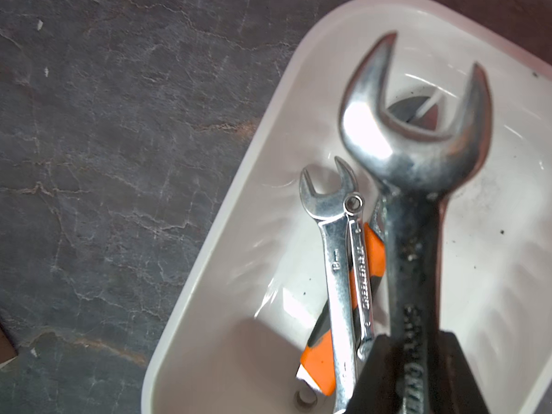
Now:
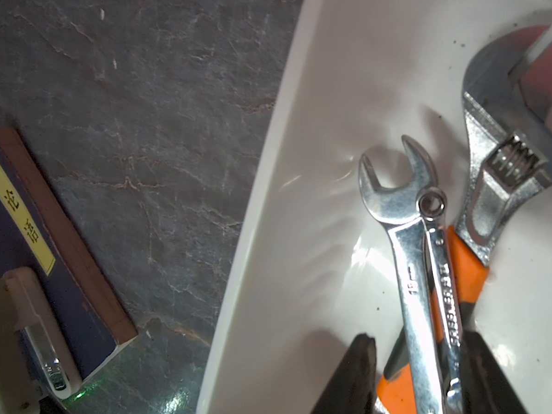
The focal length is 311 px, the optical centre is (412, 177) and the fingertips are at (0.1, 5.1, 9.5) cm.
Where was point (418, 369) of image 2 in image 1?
[338, 331]
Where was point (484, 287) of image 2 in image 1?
[388, 265]
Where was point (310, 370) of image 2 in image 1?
[238, 353]
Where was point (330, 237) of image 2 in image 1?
[269, 233]
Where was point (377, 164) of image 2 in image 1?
[313, 177]
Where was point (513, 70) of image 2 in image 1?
[409, 120]
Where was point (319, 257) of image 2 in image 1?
[257, 249]
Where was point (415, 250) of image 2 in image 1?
[340, 238]
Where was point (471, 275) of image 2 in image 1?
[379, 256]
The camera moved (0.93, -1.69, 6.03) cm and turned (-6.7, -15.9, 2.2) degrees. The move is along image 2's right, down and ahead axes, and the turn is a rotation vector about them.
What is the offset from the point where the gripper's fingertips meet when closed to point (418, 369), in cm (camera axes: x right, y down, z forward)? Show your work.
Same point in image 1: (338, 331)
Lens distortion: small
Without the rotation = (338, 331) rotated by (6.7, 15.9, -2.2) degrees = (432, 286)
Shift in y = 286 - 369 = -83 px
Pixels from centre = 286 - 177 = 109 px
Depth = (focal length * move down - pixels from centre * move ahead) / shift = (311 * (-1.69) - 109 * 6.03) / (-83) = (-525.59 - 657.27) / (-83) = -1182.86 / (-83) = 14.3 cm
Right of the camera ~ 0.3 cm
Down from the camera ~ 8.3 cm
Offset = (right, down, depth) - fingertips = (0.3, 8.3, 14.3) - (0.1, 5.1, 9.5) = (0.2, 3.2, 4.8) cm
Between the fingers? no
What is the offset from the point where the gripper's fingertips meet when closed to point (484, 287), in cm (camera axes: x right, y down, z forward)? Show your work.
Same point in image 1: (388, 265)
Lens distortion: small
Without the rotation = (388, 265) rotated by (6.7, 15.9, -2.2) degrees = (477, 227)
Shift in y = 227 - 287 = -60 px
Pixels from centre = 227 - 177 = 50 px
Depth = (focal length * move down - pixels from centre * move ahead) / shift = (311 * (-1.69) - 50 * 6.03) / (-60) = (-525.59 - 301.5) / (-60) = -827.09 / (-60) = 13.8 cm
Right of the camera ~ 3.2 cm
Down from the camera ~ 4.6 cm
Offset = (right, down, depth) - fingertips = (3.2, 4.6, 13.8) - (0.1, 5.1, 9.5) = (3.1, -0.5, 4.3) cm
Between the fingers? no
